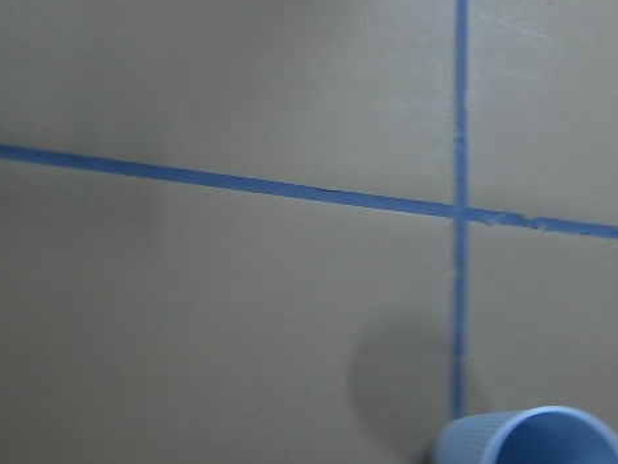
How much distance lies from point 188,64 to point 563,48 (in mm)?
297

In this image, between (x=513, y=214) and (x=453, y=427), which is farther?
(x=513, y=214)

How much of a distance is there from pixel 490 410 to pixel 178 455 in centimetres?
20.4

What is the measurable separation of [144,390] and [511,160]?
305mm

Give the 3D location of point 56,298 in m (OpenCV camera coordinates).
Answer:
(-0.158, 0.041, 0.384)

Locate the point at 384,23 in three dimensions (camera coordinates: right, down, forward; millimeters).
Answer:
(59, -161, 469)

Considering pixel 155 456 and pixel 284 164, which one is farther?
pixel 284 164

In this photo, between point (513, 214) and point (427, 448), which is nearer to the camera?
point (427, 448)

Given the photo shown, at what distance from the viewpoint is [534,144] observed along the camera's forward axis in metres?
0.466

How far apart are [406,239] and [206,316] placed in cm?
14.6

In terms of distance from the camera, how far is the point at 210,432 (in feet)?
1.253

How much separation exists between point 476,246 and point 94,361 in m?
0.267

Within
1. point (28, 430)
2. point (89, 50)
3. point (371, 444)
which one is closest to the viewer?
point (28, 430)

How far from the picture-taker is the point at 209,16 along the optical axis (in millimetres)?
446

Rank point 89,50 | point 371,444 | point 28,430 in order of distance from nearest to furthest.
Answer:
point 28,430 → point 371,444 → point 89,50

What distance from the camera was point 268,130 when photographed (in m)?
0.432

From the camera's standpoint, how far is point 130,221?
40.2cm

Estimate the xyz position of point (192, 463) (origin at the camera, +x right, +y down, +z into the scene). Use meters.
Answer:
(-0.071, 0.140, 0.377)

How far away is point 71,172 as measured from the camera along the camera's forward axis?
15.89 inches

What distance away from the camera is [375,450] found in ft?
1.297

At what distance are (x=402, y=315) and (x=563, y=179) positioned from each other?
0.167 m

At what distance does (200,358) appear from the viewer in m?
0.390

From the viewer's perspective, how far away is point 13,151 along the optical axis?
40.1 centimetres
